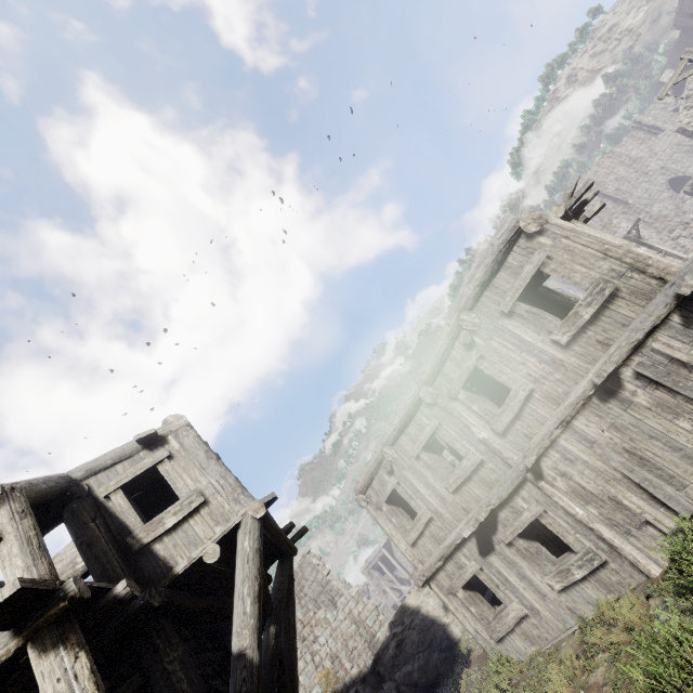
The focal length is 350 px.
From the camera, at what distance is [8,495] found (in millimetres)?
4555

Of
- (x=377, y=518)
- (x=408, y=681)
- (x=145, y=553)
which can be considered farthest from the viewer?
(x=408, y=681)

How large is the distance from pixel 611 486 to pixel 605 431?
3.40 ft

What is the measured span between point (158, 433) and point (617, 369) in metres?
9.09

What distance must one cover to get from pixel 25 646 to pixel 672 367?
9.40m

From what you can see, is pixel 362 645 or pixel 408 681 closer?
pixel 408 681

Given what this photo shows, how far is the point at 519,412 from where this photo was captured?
7.40 m

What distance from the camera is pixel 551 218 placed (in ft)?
21.6

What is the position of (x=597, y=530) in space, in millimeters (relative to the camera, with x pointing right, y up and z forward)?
(4835, -3540, 6684)

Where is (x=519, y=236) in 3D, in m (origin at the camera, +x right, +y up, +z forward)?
(3.43, 2.18, 6.88)

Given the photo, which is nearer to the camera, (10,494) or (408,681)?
(10,494)

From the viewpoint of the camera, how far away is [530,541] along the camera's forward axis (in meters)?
7.78

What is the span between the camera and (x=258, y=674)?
17.0 feet

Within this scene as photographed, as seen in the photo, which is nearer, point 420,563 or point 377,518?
point 420,563

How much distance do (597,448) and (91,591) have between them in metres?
8.32

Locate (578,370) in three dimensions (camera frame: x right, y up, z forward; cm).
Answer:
(441, -46, 657)

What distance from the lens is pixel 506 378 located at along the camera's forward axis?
7418 mm

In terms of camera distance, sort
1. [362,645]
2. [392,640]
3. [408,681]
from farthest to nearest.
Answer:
[362,645]
[392,640]
[408,681]

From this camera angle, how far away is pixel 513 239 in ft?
22.7

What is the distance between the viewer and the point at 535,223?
6.59 meters

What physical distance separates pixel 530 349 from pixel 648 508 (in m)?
3.35

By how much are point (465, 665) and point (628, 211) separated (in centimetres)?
3947

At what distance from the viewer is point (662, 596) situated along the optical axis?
5734mm
